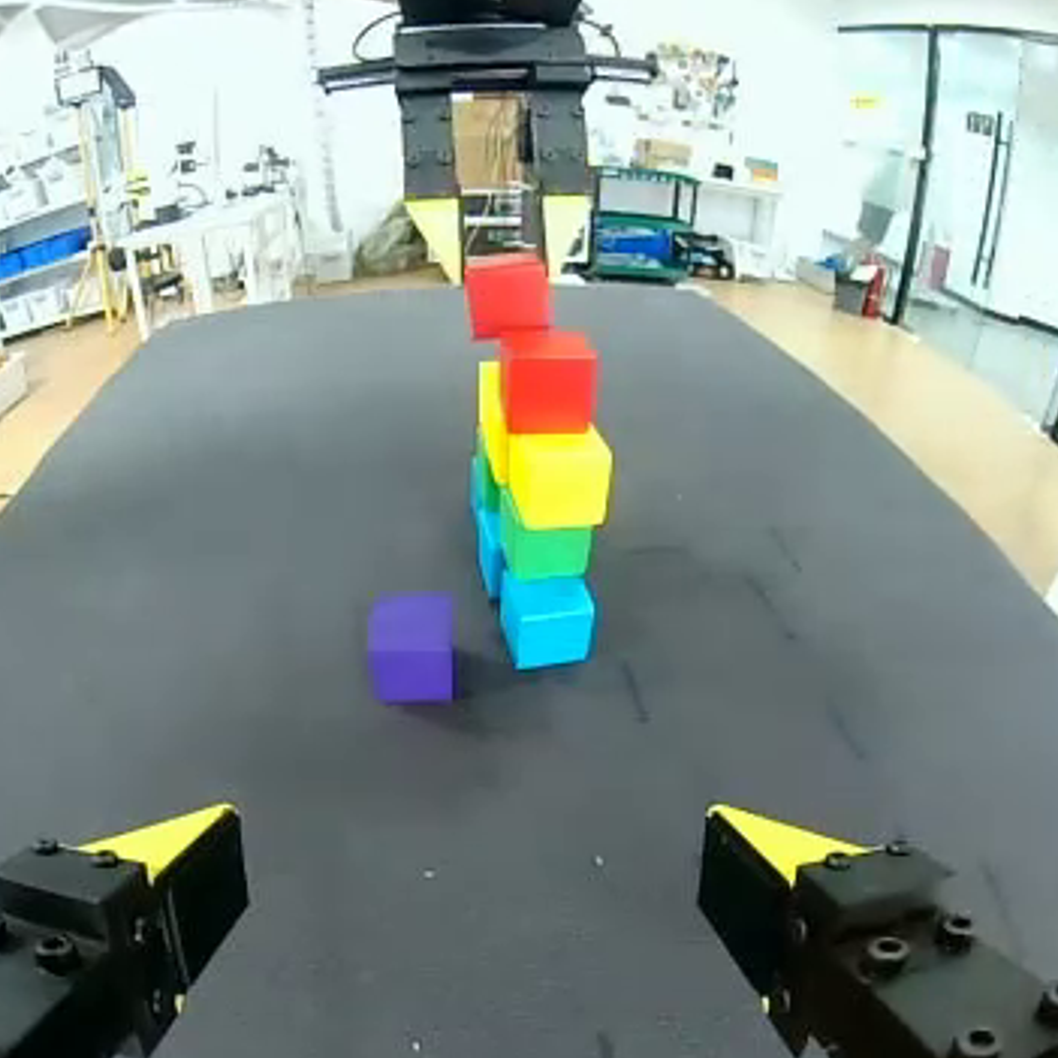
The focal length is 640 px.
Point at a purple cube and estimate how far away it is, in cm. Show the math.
Pixel: (411, 646)
Endpoints: (411, 595), (411, 700)
Size in pixels = 700 - 595 = 105 px
Real size ~ 4.0 cm
Depth = focal length * real size / size in pixels = 640 * 4.0 / 105 = 24.4 cm
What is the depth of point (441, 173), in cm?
20.5
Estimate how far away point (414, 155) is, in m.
0.202
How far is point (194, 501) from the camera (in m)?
0.351
